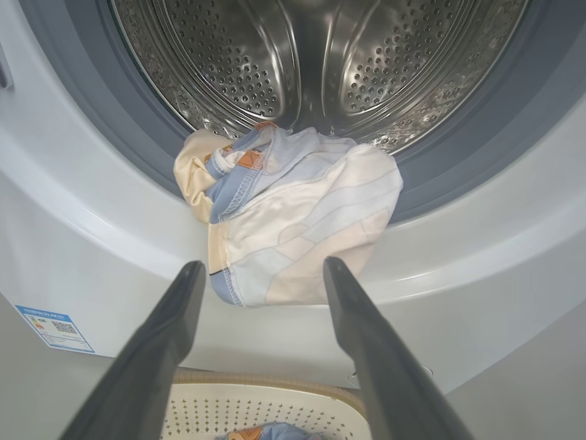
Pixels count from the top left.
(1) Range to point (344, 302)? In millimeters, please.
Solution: 84 mm
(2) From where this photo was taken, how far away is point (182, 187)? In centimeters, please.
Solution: 21.5 cm
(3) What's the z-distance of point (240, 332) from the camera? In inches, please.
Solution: 13.3 in
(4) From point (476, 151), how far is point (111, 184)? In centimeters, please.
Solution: 27.0 cm
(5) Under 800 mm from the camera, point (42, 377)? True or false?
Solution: true
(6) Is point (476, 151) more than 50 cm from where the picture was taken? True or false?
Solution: false
